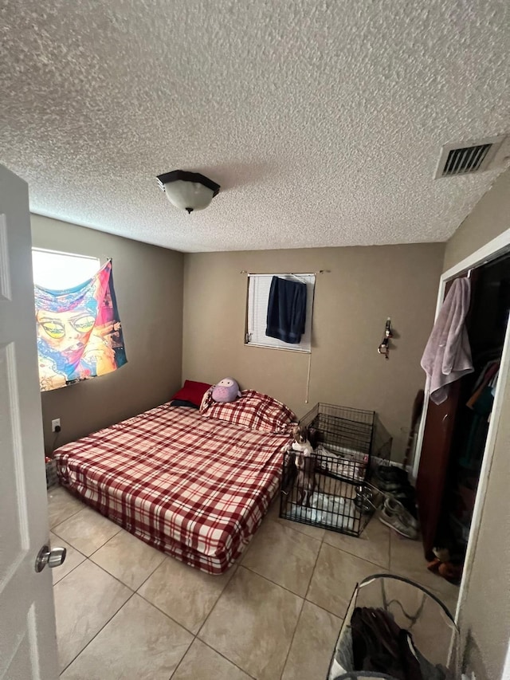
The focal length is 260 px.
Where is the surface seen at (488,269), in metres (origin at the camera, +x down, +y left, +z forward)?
(-0.46, -1.52, 1.69)

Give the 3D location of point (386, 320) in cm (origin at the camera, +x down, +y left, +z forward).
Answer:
(-21, -135, 267)

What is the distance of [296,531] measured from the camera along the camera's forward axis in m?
1.96

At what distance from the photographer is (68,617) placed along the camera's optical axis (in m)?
1.36

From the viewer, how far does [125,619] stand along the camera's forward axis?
1.36 metres

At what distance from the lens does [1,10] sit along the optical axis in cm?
58

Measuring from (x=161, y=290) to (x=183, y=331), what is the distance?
694 millimetres

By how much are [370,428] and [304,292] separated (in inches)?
65.2

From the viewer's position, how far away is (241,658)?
1.23 meters

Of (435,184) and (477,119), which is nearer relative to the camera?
(477,119)

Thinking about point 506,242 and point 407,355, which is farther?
point 407,355

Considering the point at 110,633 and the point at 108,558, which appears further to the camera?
the point at 108,558

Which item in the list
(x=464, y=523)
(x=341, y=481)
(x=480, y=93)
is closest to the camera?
(x=480, y=93)

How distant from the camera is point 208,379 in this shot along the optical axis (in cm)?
369

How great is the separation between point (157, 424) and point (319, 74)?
3053mm

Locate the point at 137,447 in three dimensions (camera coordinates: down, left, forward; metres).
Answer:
(1.01, 1.10, 2.43)

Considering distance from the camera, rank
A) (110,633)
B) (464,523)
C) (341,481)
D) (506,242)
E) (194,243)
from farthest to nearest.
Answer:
(194,243), (341,481), (464,523), (110,633), (506,242)

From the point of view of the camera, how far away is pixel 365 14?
1.86 feet

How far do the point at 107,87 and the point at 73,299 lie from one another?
6.51 ft

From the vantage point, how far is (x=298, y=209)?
5.80ft

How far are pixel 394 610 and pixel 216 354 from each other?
2.87m

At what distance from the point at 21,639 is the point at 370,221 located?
2.58 metres

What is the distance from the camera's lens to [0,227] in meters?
0.65
